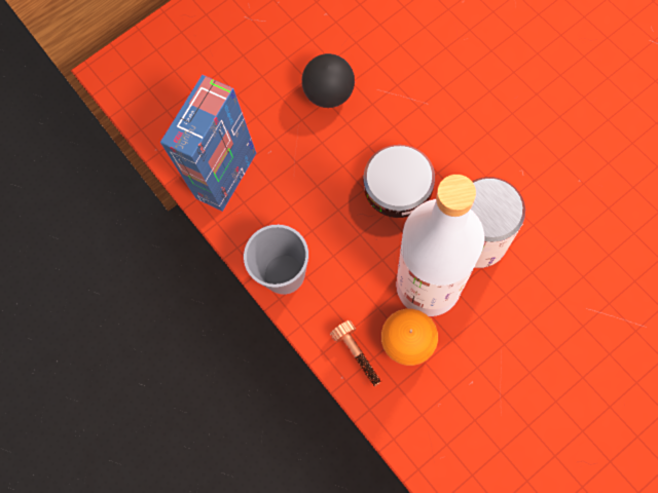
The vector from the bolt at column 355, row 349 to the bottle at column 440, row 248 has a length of 9 inches.
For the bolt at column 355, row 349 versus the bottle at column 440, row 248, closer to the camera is the bottle.
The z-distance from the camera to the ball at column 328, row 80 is 35 inches.
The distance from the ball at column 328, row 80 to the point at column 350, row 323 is 11 inches.
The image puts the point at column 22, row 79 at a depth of 71 inches.
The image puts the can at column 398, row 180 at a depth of 35 inches.
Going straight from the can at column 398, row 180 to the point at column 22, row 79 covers 51 inches.
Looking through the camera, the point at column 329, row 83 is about 35 inches away.
